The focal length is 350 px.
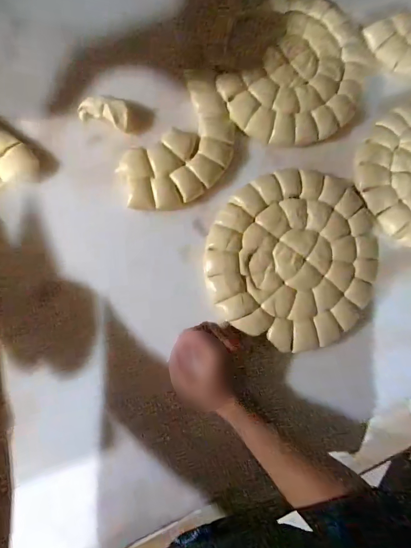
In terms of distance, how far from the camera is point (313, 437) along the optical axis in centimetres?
47.5

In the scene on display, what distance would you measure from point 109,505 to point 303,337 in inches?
14.40

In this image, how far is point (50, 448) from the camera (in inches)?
18.87

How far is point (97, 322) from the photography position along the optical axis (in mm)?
504

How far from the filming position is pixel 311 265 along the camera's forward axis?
52.6 cm

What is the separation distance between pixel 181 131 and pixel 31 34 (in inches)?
10.61

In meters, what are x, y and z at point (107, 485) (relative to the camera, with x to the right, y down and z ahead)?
(-0.137, 0.297, 0.486)

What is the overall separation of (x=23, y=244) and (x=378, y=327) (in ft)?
2.229

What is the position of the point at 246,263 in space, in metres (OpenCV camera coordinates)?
(0.061, -0.016, 0.518)

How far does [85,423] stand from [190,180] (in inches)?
15.23

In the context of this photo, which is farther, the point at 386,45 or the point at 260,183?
the point at 386,45

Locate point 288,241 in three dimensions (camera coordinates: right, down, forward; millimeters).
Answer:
(126, -49, 527)

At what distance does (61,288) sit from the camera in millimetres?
499

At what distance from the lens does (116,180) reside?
20.57 inches

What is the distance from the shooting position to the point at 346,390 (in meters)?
0.541

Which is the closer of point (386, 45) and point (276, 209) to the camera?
point (276, 209)

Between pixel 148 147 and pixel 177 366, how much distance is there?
1.074 feet

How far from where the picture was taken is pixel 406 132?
581 mm

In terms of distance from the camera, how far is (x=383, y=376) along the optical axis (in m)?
0.770

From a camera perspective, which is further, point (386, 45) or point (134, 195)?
point (386, 45)

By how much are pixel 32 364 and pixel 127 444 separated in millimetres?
177
